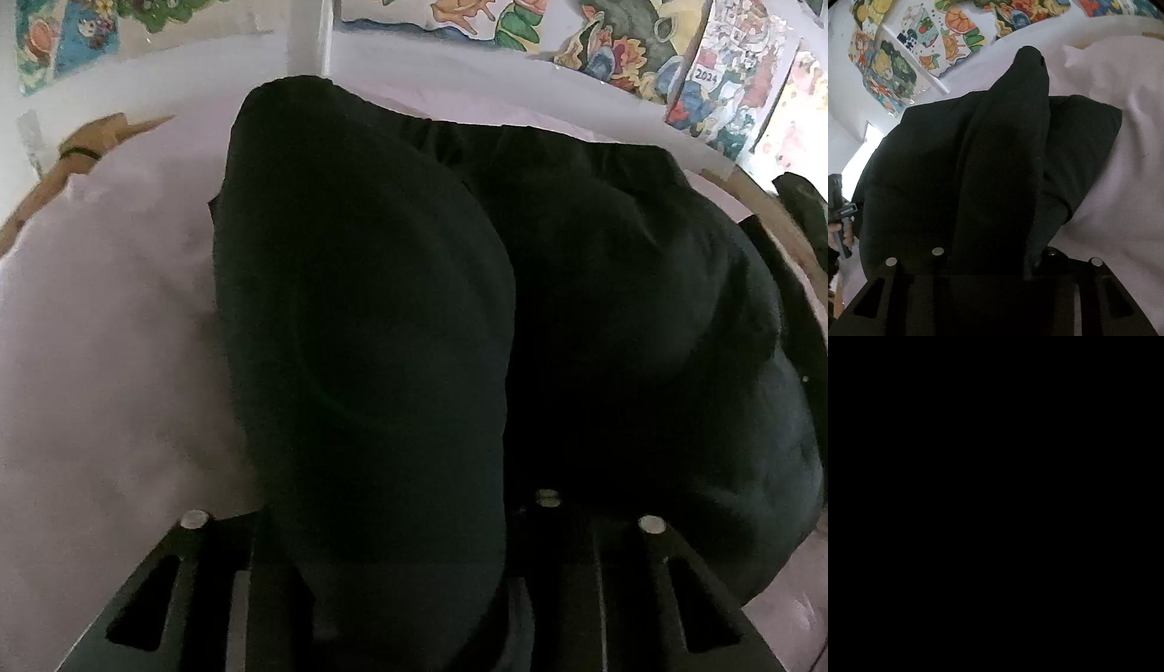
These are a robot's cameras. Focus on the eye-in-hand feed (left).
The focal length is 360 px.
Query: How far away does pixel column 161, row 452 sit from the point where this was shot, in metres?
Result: Estimated at 0.105 m.
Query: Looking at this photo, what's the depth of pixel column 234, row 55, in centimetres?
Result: The depth is 31.3 cm.
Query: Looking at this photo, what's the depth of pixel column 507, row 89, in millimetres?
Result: The depth is 404 mm.
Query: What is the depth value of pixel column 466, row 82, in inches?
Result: 15.6 in, roughly.
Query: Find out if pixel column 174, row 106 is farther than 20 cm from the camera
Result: Yes.
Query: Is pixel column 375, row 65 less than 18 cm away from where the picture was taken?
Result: No.
